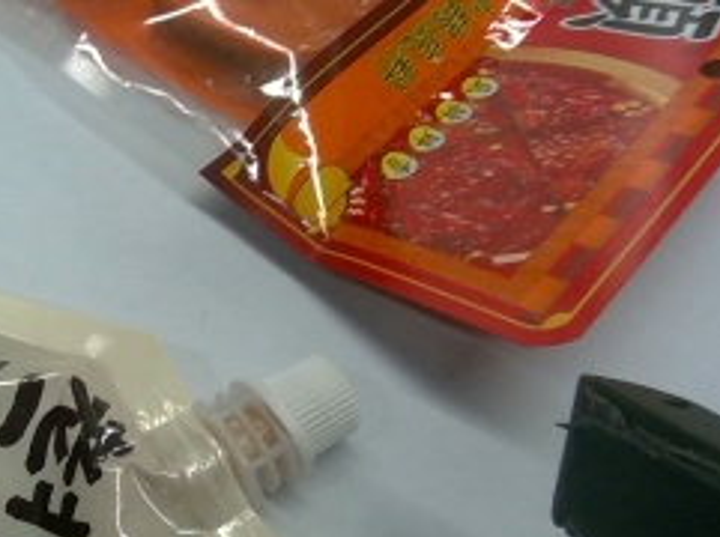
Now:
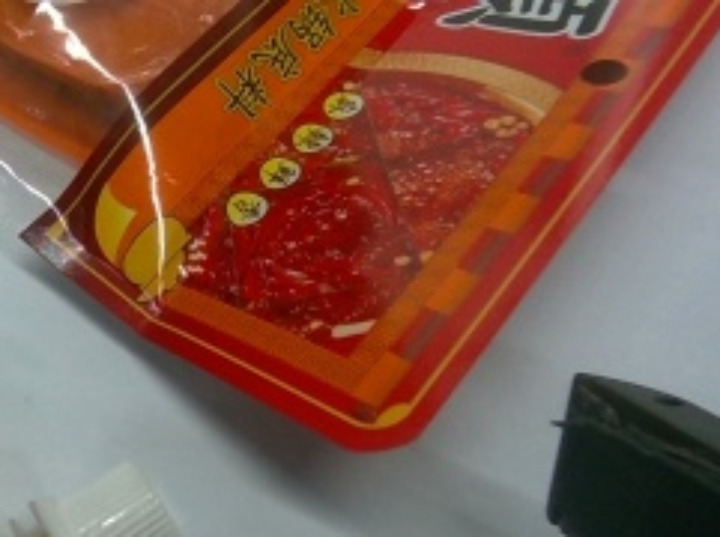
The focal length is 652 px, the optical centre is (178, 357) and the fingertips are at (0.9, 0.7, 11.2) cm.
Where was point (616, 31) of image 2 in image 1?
out of view
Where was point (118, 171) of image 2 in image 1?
[288, 124]
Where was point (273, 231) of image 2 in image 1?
[426, 183]
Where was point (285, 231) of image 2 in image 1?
[437, 183]
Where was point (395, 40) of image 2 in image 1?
[524, 37]
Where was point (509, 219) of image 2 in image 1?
[643, 179]
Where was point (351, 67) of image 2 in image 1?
[484, 56]
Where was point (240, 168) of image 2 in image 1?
[391, 132]
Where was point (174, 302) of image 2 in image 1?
[341, 236]
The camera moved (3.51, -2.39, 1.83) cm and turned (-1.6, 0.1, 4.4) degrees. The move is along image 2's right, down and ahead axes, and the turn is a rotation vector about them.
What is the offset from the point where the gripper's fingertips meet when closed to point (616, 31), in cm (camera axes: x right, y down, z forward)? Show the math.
Same point in image 1: out of view, so can't triangulate
Depth ≈ 14.2 cm
Right of the camera ≈ 9.7 cm
Down from the camera ≈ -7.2 cm
Offset = (right, down, depth) - fingertips = (9.7, -7.2, 14.2) - (0.9, 0.7, 11.2) = (8.8, -7.9, 3.0) cm
Between the fingers? no
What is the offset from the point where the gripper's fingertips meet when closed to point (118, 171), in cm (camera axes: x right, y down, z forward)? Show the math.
Same point in image 1: (288, 124)
Lens distortion: small
Corrected for the turn = (288, 124) rotated by (1.6, -0.1, -4.4) degrees = (269, 96)
Disparity in x = 269 - 118 = 151 px
Pixels from centre = 269 - 178 = 91 px
Depth = (focal length × move right - pixels from centre × move ahead) / disparity = (652 × 3.51 - 91 × 1.83) / 151 = (2288.52 - 166.53) / 151 = 2121.99 / 151 = 14.1 cm
Right of the camera = (x - centre x) × depth / focal length = (118 - 178) × 14.1 / 652 = -1.3 cm
Down from the camera = (y - centre y) × depth / focal length = (171 - 357) × 14.1 / 652 = -4.0 cm
Offset = (right, down, depth) - fingertips = (-1.3, -4.0, 14.1) - (0.9, 0.7, 11.2) = (-2.2, -4.7, 2.9) cm
Between the fingers? no
